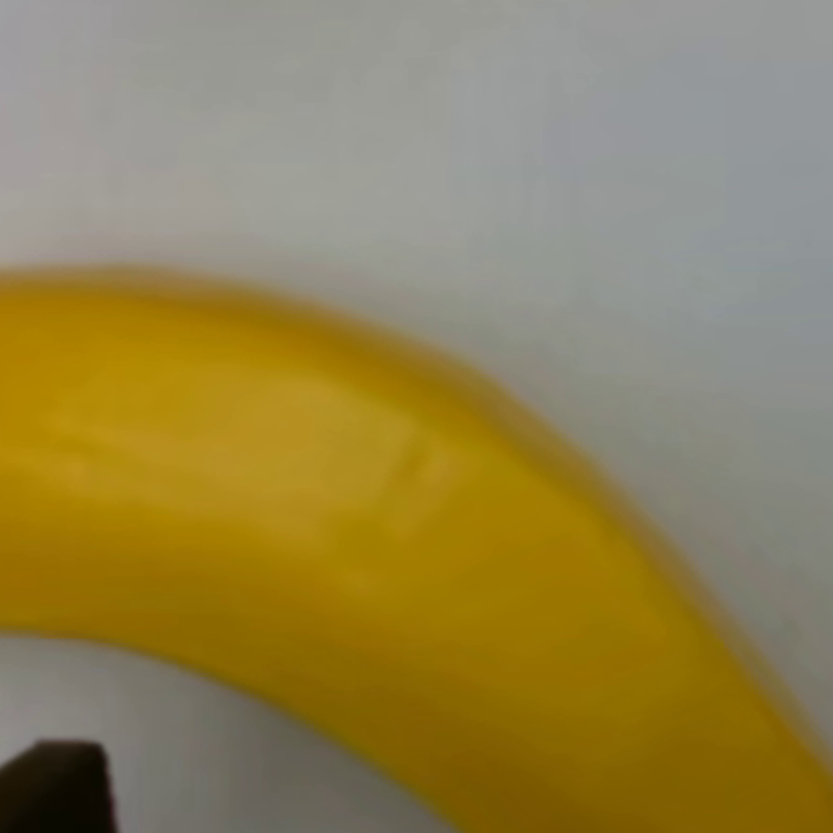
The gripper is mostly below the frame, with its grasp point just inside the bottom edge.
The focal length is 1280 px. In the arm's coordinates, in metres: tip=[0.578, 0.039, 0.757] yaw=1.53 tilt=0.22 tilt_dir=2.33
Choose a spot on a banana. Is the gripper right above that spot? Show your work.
Banana: pixel (398, 562)
Where the gripper would land: (632, 793)
Error right in the picture ≈ -0.021 m
Error up in the picture ≈ 0.023 m
Picture right, in the arm's axes = (cos(yaw), sin(yaw)) = (cos(1.53), sin(1.53)) = (0.041, 0.999)
Picture up, in the arm's axes = (-sin(yaw), cos(yaw)) = (-0.999, 0.041)
Move = error right × picture right + error up × picture up = -0.021 × (0.041, 0.999) + 0.023 × (-0.999, 0.041) = (-0.024, -0.020) m
Target = tip + move = (0.578, 0.039) + (-0.024, -0.020) = (0.554, 0.019) m
Length of the move = √((-0.024)² + (-0.020)²) = 0.031 m
Lined up (within 0.02 m)? 0.031 ≥ 0.02, so no
